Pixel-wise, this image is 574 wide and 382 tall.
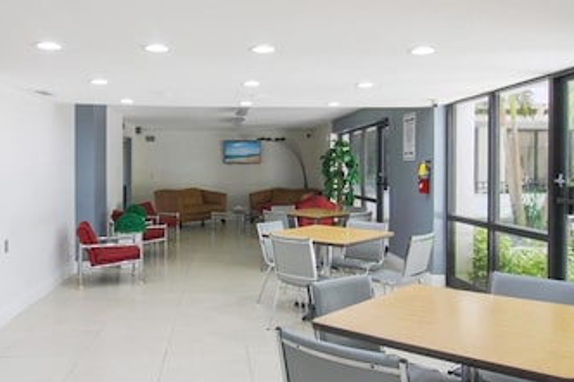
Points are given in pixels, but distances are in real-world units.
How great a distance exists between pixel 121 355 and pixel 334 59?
2.72m

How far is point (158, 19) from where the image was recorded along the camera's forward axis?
285cm

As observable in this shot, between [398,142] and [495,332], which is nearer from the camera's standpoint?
[495,332]

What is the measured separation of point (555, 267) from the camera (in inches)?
182

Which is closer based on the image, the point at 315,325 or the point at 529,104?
the point at 315,325

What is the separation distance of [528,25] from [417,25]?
60 cm

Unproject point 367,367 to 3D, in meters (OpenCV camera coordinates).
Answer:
(0.23, 0.52, 1.59)

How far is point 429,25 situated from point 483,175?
3.41 meters

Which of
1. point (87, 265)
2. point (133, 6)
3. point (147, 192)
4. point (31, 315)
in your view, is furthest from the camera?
point (147, 192)

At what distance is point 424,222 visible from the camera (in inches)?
276

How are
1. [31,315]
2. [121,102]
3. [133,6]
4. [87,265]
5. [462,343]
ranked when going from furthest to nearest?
[87,265], [121,102], [31,315], [133,6], [462,343]

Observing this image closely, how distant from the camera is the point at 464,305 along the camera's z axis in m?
2.61

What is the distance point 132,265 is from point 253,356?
3818mm

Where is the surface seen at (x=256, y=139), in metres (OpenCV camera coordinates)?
(-0.82, -1.32, 13.75)

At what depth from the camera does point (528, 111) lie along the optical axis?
5196 mm

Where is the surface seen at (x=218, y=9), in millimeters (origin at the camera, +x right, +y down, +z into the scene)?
(-351, -909, 2696)

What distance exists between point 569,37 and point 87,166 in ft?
19.4

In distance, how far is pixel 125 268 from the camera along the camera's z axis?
751 cm

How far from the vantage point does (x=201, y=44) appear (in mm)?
3408

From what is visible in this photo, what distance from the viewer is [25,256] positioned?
528 cm

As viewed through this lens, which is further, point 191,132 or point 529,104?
point 191,132

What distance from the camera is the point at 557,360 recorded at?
1.83 m

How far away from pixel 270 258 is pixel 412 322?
11.1 feet
